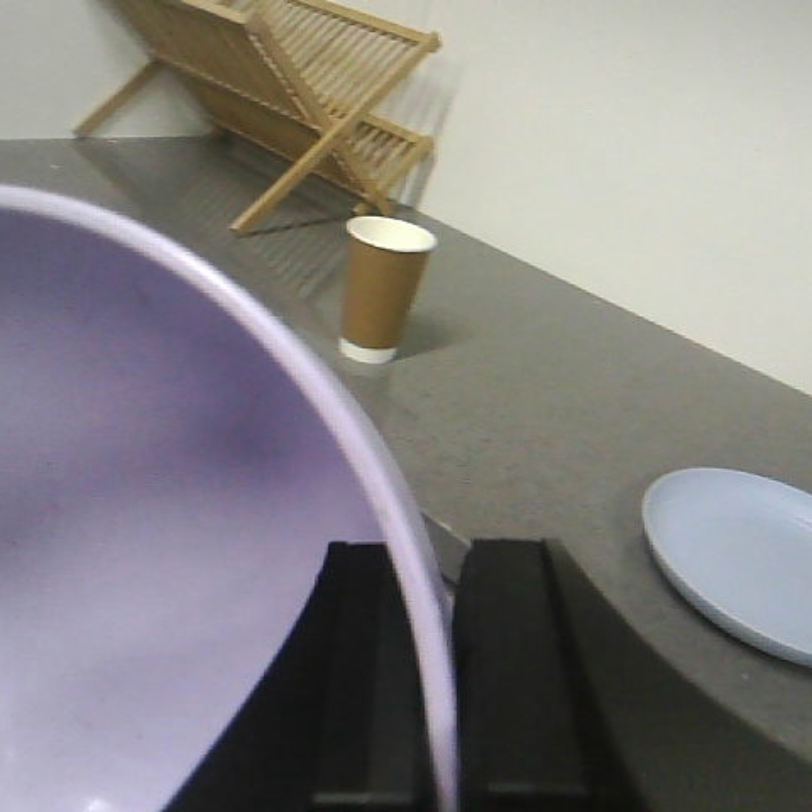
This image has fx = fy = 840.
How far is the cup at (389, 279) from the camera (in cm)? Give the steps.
Physical size ~ 14.8 cm
Endpoints: (384, 362), (393, 218)
Size in pixels = sqrt((393 - 384)**2 + (362 - 218)**2) = 144 px
Depth = focal length * physical size / size in pixels = 840 * 14.8 / 144 = 86.3 cm
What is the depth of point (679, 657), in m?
0.583
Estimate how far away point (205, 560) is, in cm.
15.3
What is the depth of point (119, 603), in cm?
15.7
